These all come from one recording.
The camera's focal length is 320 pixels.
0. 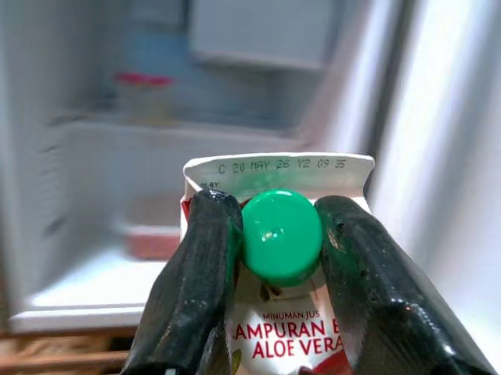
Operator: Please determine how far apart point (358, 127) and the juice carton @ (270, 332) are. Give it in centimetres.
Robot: 32.7 centimetres
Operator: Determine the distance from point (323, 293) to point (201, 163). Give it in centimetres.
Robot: 5.6 centimetres
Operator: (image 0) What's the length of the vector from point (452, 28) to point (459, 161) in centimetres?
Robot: 10.7 centimetres
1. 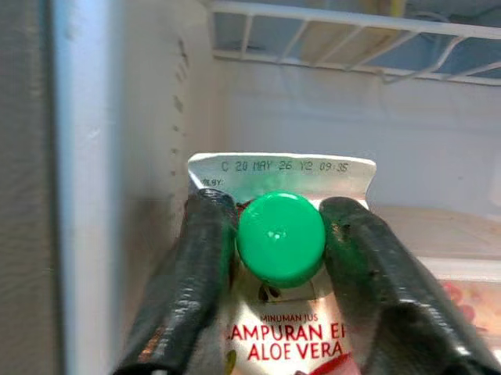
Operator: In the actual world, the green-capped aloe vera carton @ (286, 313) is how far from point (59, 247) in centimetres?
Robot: 6.4 centimetres
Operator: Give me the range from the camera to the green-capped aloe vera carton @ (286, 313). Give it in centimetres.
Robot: 9.4 centimetres
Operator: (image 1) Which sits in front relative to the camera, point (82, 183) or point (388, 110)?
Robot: point (82, 183)
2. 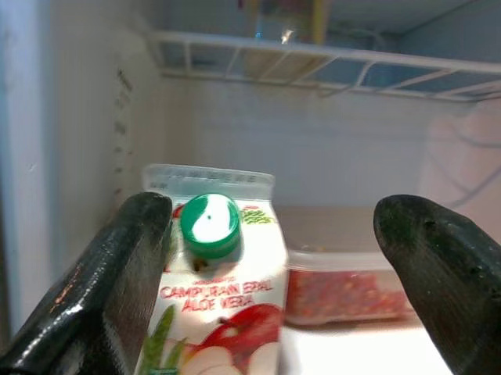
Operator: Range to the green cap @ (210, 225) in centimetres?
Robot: 12.6 centimetres
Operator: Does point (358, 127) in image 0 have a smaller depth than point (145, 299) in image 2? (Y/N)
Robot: N
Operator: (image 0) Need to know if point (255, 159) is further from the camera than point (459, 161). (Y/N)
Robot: N
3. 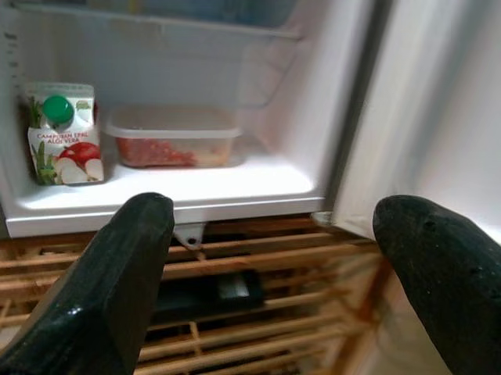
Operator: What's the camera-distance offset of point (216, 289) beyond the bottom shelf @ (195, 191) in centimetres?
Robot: 10.9 centimetres
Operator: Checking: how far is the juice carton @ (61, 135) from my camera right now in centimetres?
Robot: 32.8 centimetres
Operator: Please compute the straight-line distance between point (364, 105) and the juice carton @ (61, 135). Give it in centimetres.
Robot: 31.9 centimetres
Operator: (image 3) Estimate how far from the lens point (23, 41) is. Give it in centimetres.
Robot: 33.9 centimetres
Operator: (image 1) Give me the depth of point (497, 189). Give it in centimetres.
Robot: 27.3 centimetres
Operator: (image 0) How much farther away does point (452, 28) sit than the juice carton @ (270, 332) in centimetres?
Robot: 15.4 centimetres
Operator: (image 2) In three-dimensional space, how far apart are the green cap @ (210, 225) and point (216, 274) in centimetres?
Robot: 1.9 centimetres
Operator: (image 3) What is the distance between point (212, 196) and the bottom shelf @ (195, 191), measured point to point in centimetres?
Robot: 2.2 centimetres
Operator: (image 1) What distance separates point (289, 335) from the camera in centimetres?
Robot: 9.3 centimetres
